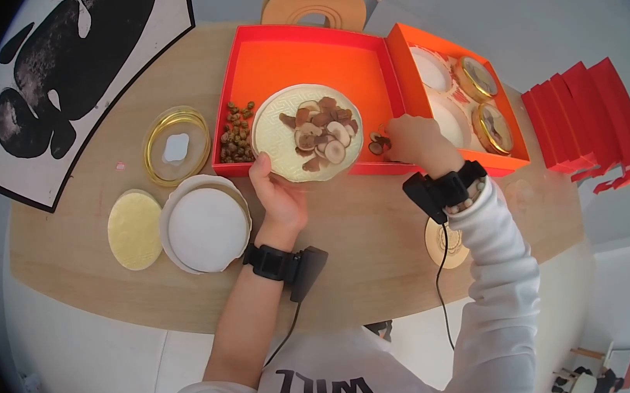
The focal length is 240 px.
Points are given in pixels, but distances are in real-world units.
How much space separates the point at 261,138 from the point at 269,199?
0.207 ft

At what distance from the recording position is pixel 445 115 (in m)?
0.376

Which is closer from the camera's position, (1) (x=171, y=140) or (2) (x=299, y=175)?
(2) (x=299, y=175)

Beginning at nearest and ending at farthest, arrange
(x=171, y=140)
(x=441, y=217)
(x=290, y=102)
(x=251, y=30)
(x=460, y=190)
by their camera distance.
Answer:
1. (x=460, y=190)
2. (x=290, y=102)
3. (x=441, y=217)
4. (x=171, y=140)
5. (x=251, y=30)

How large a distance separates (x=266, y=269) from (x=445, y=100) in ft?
1.347

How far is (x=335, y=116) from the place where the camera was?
24.0 cm

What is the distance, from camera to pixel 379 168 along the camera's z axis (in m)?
0.358

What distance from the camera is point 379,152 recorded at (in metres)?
0.361

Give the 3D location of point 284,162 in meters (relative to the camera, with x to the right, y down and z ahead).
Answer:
(-0.029, -0.033, 0.230)

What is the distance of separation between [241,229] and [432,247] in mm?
289

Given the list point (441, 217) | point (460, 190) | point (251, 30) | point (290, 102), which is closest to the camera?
point (460, 190)

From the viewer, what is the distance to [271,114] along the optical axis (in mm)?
242

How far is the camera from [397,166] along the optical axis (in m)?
0.365

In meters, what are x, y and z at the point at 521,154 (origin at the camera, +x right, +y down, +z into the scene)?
(0.420, -0.089, 0.348)

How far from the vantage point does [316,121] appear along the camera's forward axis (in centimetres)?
23.7

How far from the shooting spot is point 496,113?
379 millimetres

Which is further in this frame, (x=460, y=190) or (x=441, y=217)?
(x=441, y=217)

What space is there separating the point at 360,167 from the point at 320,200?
80 millimetres

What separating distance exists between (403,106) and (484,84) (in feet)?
0.828

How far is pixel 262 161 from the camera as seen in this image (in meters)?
0.214

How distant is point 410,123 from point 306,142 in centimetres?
13.8

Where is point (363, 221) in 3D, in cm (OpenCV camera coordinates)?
(6.9, 3.5, 33.6)
